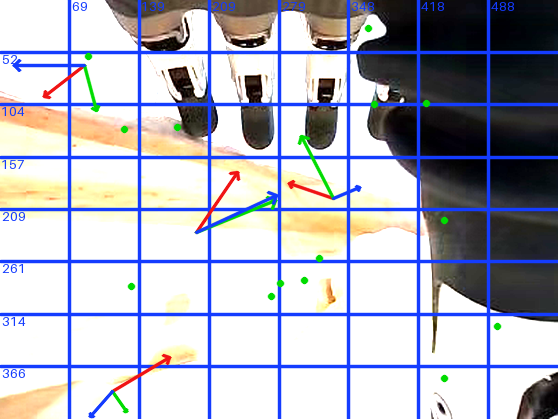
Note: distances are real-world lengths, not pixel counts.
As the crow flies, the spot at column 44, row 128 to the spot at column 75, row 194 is 3.4 cm.
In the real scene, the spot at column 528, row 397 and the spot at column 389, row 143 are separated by 5.5 cm, point to point.
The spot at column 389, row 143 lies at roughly 6.9 cm from the camera.
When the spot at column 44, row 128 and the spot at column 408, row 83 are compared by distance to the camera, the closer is the spot at column 408, row 83.
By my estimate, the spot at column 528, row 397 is 7.4 cm from the camera.
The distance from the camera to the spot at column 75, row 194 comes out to 15.4 cm.
